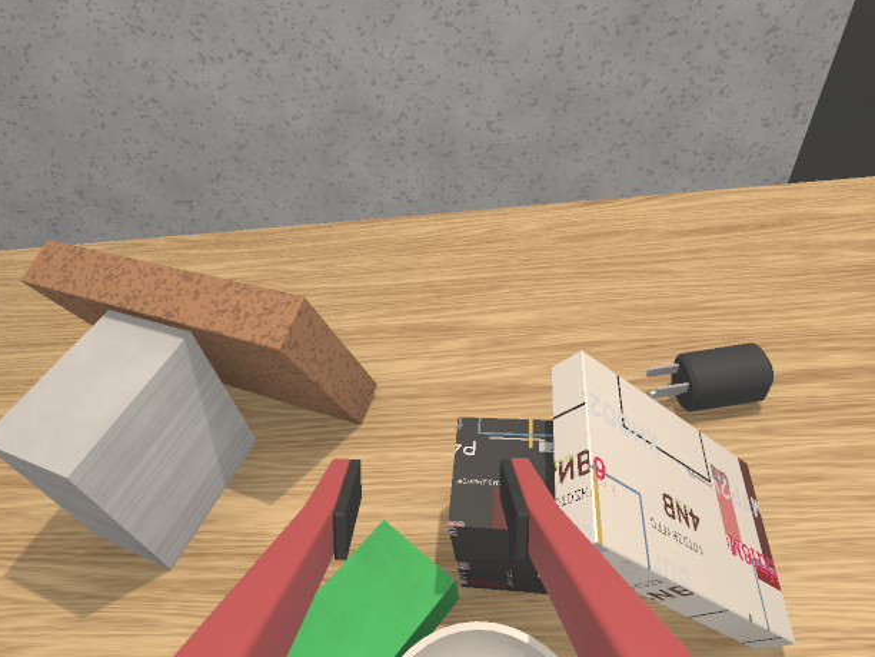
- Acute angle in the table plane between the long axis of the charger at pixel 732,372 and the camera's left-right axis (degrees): 7
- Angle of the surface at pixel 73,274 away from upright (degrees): 74
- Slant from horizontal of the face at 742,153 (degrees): 90
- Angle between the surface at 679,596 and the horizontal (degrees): 90
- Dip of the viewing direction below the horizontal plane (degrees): 48
